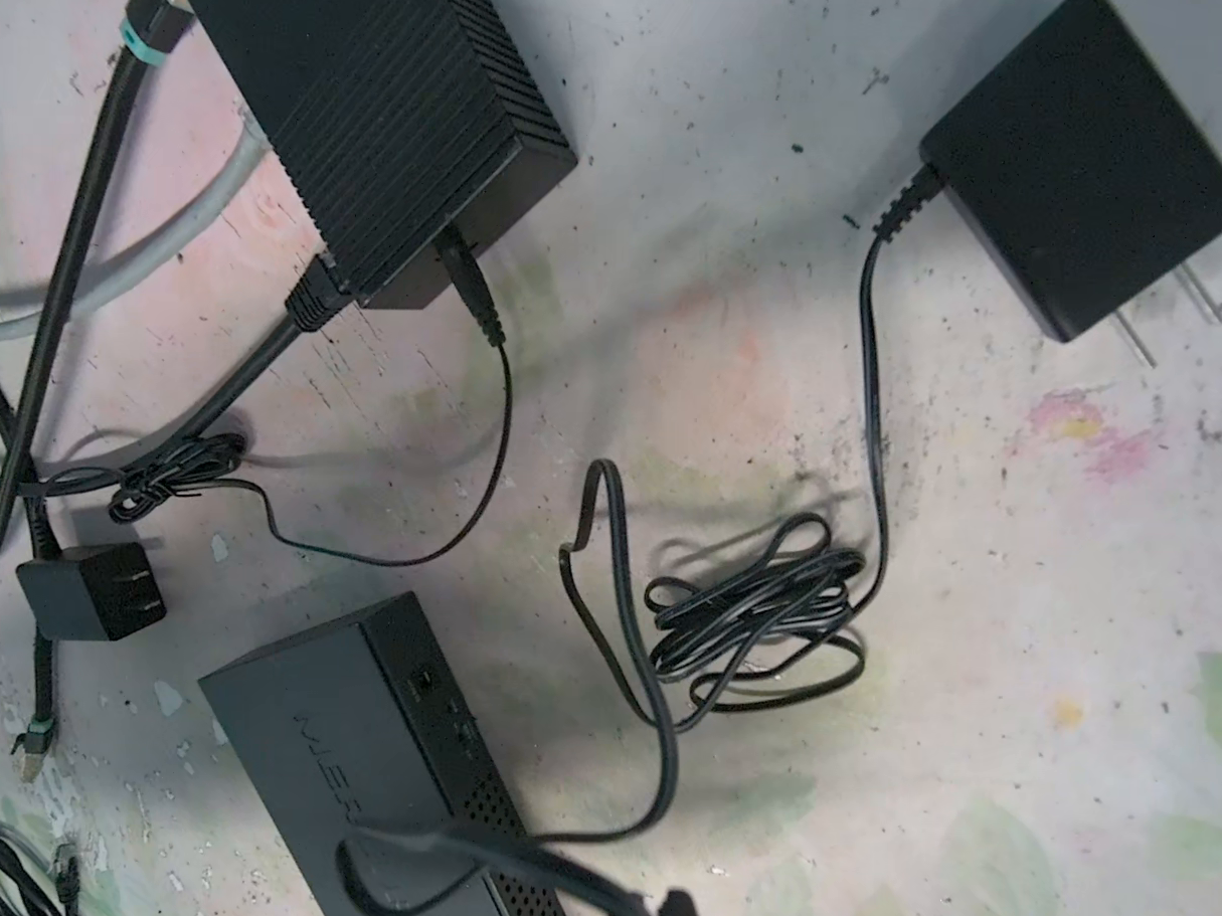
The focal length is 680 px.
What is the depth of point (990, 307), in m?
0.157
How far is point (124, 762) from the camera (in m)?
0.364
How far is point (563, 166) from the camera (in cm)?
17.5
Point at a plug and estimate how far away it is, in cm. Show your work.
Location: (89, 592)
Endpoints: (33, 614), (151, 574)
Size in the image = sqrt((151 - 33)^2 + (614 - 574)^2) = 125 px
True size ≈ 5.5 cm
Depth = focal length * true size / size in the image = 680 * 5.5 / 125 = 29.9 cm
